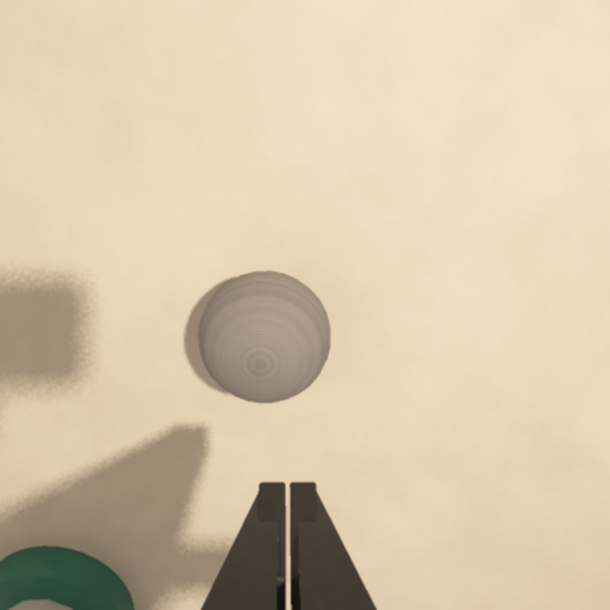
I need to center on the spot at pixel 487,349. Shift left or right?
right

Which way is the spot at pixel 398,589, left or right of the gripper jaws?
right

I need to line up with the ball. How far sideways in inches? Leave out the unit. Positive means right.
-0.3

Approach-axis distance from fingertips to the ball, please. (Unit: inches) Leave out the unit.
3.2

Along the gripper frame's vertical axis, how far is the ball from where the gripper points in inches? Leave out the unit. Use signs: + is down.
-0.8

